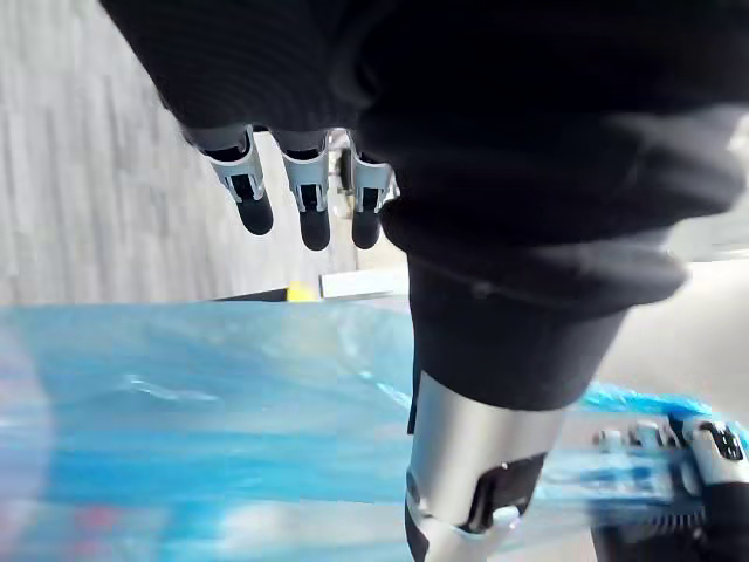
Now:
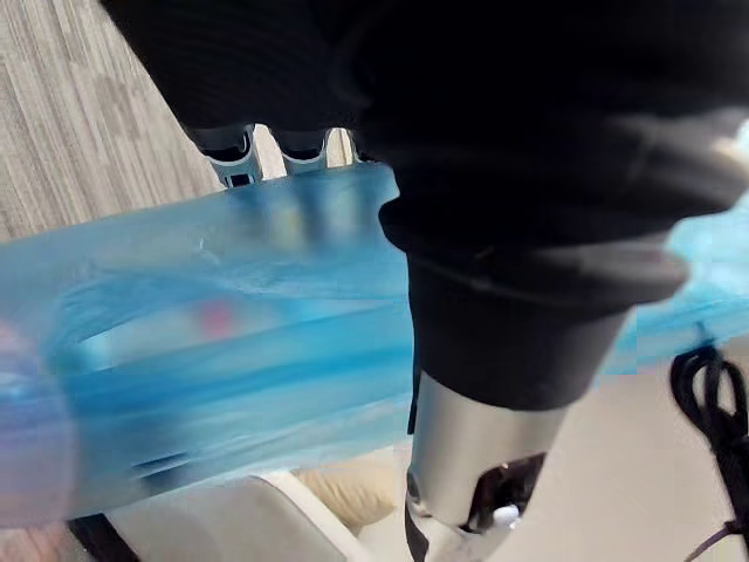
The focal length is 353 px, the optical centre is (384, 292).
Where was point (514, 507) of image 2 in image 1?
on the gripper
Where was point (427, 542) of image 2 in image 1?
on the gripper
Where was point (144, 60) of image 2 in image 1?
on the gripper
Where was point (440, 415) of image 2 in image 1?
on the gripper
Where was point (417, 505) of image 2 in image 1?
on the gripper
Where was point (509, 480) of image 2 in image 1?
on the gripper
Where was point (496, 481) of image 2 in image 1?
on the gripper
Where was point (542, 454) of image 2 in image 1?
on the gripper
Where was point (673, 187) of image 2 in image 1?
on the gripper
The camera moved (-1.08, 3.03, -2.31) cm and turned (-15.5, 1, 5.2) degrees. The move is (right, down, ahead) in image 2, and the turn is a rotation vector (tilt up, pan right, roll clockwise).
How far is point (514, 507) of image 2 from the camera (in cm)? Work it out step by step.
Match in image 1: it moves with the camera, so can't triangulate
Depth by eye: about 7.9 cm
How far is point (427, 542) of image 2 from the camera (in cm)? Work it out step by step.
Match in image 1: it moves with the camera, so can't triangulate
Depth by eye: about 8.6 cm
